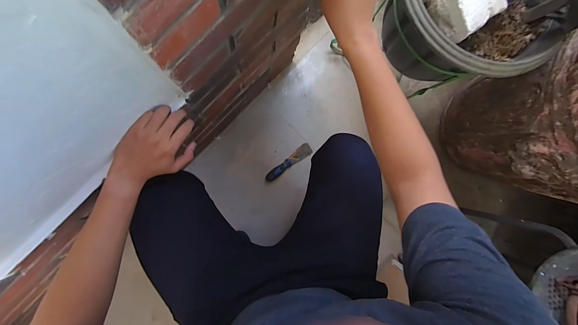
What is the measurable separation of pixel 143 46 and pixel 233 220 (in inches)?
28.28

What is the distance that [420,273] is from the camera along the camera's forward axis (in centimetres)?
31.4

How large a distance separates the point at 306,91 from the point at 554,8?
638 mm

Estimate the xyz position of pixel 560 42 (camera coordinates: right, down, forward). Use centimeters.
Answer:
(51.1, -22.7, 47.9)

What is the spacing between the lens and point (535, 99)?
1.929 ft

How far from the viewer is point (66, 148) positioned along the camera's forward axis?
35.7 centimetres

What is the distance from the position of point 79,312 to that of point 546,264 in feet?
2.911

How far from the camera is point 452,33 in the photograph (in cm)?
48.5

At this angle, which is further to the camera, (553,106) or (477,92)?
(477,92)

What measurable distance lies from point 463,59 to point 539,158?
0.324m

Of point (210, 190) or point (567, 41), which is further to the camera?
point (210, 190)

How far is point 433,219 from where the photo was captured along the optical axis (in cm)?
33.0

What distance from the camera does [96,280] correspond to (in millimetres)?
390

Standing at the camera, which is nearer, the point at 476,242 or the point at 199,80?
the point at 476,242

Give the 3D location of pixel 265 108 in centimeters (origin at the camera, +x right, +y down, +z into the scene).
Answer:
(-8.5, -19.4, 92.0)

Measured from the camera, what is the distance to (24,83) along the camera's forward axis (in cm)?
23.3

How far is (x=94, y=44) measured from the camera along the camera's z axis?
25.7 cm

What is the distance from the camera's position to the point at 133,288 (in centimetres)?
88.2

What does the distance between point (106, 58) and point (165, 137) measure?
6.98 inches

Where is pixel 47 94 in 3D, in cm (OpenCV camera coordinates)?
(-25.0, -7.0, 26.3)

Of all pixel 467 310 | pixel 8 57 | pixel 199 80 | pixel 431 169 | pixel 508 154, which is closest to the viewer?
pixel 8 57

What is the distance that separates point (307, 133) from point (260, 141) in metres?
0.174

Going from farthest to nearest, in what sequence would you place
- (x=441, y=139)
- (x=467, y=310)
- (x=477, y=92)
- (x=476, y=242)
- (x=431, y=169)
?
(x=441, y=139) → (x=477, y=92) → (x=431, y=169) → (x=476, y=242) → (x=467, y=310)
